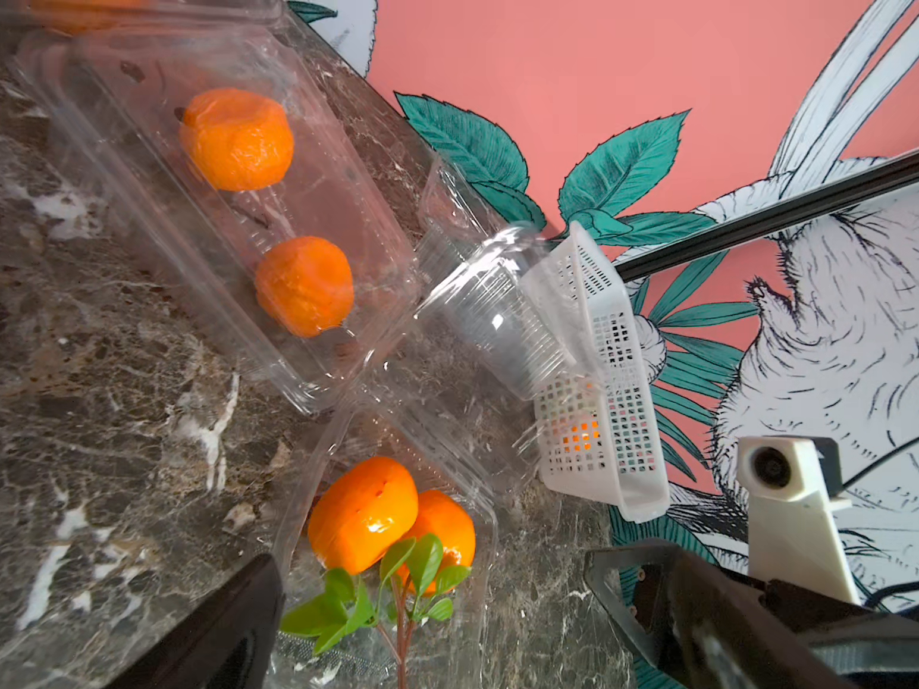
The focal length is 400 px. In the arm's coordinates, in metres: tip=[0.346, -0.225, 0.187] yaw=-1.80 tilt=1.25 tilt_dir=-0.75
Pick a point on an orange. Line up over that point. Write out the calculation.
Orange: at (238, 142)
Spot straight below the gripper: (159, 578)
Offset right in the image ≈ -0.046 m (measured parallel to the ground, though from here the point appears right of the landing spot)
Offset up in the image ≈ 0.185 m
Image right, in the arm's axes = (cos(yaw), sin(yaw)) = (cos(-1.80), sin(-1.80)) = (-0.227, -0.974)
Image up, in the arm's axes = (-sin(yaw), cos(yaw)) = (0.974, -0.227)
Move = offset right × image right + offset up × image up = -0.046 × (-0.227, -0.974) + 0.185 × (0.974, -0.227) = (0.191, 0.003) m
Target = tip + move = (0.346, -0.225) + (0.191, 0.003) = (0.537, -0.222) m
Length of the move = √(0.191² + 0.003²) = 0.191 m
Already lined up (within 0.02 m)? 0.191 ≥ 0.02, so no
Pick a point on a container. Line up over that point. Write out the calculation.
Container: at (115, 83)
Spot straight below the gripper: (159, 578)
Offset right in the image ≈ -0.095 m
Offset up in the image ≈ 0.217 m
Image right, in the arm's axes = (cos(yaw), sin(yaw)) = (cos(-1.80), sin(-1.80)) = (-0.227, -0.974)
Image up, in the arm's axes = (-sin(yaw), cos(yaw)) = (0.974, -0.227)
Move = offset right × image right + offset up × image up = -0.095 × (-0.227, -0.974) + 0.217 × (0.974, -0.227) = (0.233, 0.043) m
Target = tip + move = (0.346, -0.225) + (0.233, 0.043) = (0.579, -0.182) m
Length of the move = √(0.233² + 0.043²) = 0.237 m
Already lined up (within 0.02 m)? 0.237 ≥ 0.02, so no
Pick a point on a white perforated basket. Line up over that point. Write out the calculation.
White perforated basket: at (599, 437)
Spot straight below the gripper: (159, 578)
Offset right in the image ≈ 0.344 m
Offset up in the image ≈ 0.125 m
Image right, in the arm's axes = (cos(yaw), sin(yaw)) = (cos(-1.80), sin(-1.80)) = (-0.227, -0.974)
Image up, in the arm's axes = (-sin(yaw), cos(yaw)) = (0.974, -0.227)
Move = offset right × image right + offset up × image up = 0.344 × (-0.227, -0.974) + 0.125 × (0.974, -0.227) = (0.044, -0.363) m
Target = tip + move = (0.346, -0.225) + (0.044, -0.363) = (0.390, -0.588) m
Length of the move = √(0.044² + (-0.363)²) = 0.366 m
Already lined up (within 0.02 m)? 0.366 ≥ 0.02, so no
